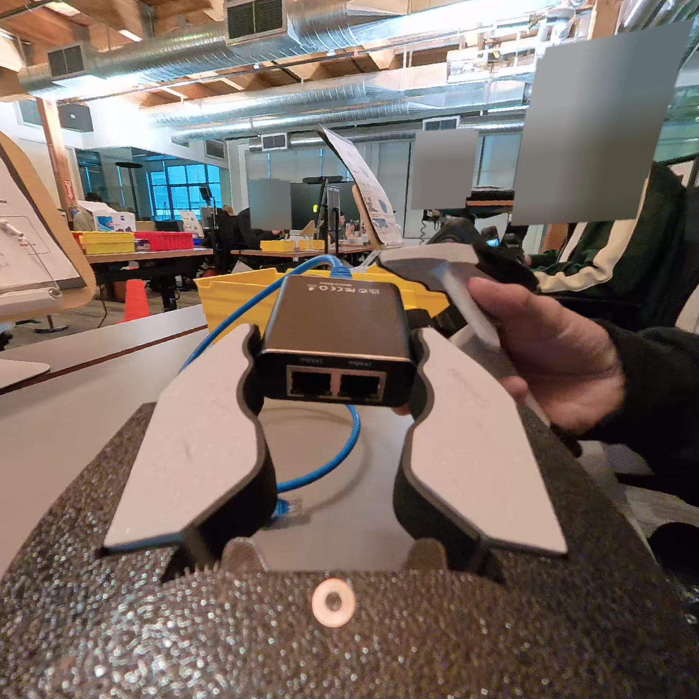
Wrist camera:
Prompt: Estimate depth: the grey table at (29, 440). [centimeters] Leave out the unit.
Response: 29.2

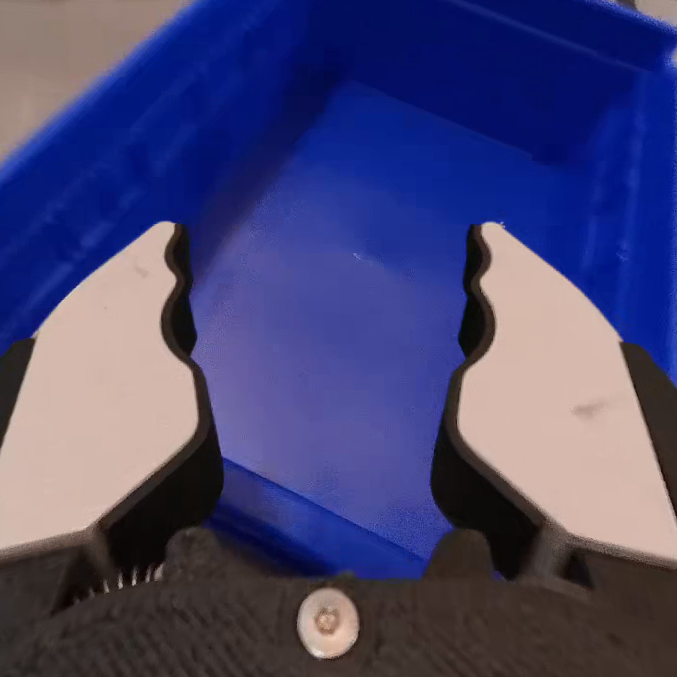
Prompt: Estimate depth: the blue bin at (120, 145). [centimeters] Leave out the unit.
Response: 19.2

